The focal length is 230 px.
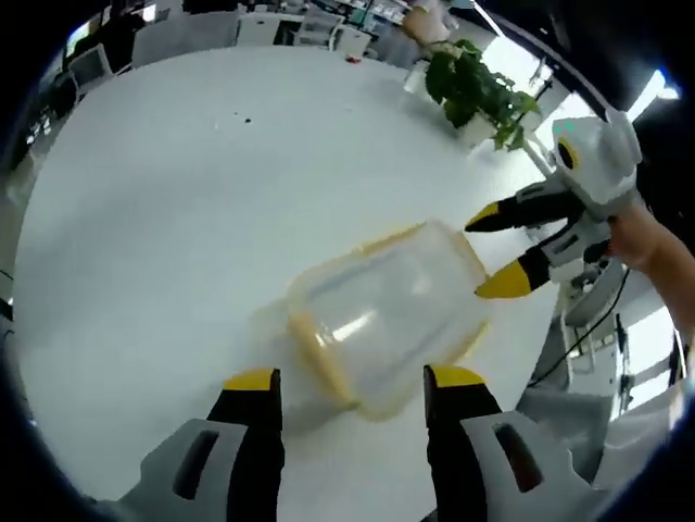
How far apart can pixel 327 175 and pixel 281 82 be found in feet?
1.052

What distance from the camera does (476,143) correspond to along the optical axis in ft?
1.701

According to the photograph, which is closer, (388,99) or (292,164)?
(292,164)

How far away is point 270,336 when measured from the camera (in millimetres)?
178

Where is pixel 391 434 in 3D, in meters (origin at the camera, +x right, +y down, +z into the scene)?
(0.036, 0.164, 0.173)

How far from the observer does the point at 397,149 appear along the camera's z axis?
0.384m

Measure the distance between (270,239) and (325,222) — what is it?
0.210 feet

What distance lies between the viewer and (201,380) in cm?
13.7

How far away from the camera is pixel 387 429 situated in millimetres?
174

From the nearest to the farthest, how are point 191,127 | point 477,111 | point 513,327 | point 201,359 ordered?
point 201,359 < point 191,127 < point 513,327 < point 477,111

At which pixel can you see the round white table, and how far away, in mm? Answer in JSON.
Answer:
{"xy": [163, 218], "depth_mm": 176}

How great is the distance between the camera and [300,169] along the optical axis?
272mm

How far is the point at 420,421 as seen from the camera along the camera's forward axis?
0.616ft

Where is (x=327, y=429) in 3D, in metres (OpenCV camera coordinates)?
(-0.022, 0.142, 0.158)

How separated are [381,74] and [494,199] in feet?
2.047

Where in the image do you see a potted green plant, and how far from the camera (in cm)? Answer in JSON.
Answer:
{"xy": [478, 92], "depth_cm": 39.6}

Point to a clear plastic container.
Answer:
[380, 310]

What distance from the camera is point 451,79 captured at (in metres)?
0.428

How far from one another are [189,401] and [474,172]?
25.92 inches

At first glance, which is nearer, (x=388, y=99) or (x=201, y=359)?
(x=201, y=359)
